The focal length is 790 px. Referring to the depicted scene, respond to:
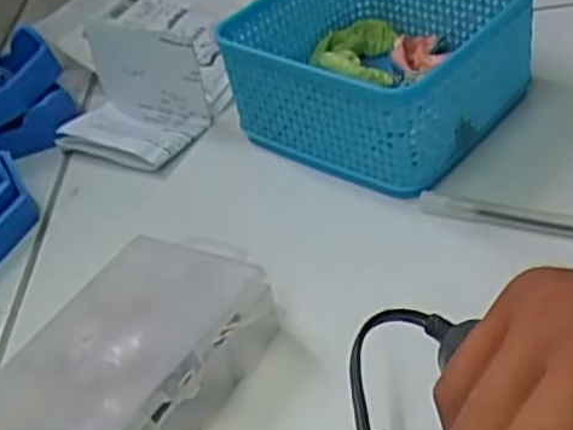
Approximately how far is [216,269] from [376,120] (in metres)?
0.105

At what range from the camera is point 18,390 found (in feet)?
1.017

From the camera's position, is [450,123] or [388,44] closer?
[450,123]

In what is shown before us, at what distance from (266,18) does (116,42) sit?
0.086 meters

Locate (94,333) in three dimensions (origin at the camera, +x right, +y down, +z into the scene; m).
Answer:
(-0.073, 0.047, 0.317)

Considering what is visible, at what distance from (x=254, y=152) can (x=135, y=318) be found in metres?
0.161

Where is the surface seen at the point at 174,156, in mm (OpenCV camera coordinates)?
(-60, -31, 459)

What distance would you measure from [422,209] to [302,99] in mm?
81

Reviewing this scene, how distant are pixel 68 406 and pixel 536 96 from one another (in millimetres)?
299

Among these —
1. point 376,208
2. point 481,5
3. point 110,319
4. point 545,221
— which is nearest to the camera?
point 110,319

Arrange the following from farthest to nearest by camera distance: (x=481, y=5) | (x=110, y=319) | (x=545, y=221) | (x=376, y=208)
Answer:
(x=481, y=5), (x=376, y=208), (x=545, y=221), (x=110, y=319)

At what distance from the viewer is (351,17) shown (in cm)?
51.0

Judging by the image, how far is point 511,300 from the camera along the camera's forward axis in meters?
0.207

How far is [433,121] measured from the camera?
381 millimetres

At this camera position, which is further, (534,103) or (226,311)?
(534,103)

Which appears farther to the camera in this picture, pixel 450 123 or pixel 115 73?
pixel 115 73

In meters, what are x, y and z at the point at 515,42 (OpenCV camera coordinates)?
(0.122, -0.091, 0.419)

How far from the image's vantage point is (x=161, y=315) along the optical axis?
32.2 cm

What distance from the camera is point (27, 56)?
1.654 feet

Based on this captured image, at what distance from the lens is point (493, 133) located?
1.400ft

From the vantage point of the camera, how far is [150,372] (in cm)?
29.9

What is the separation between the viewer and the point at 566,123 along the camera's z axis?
439 millimetres

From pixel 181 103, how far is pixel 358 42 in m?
0.110
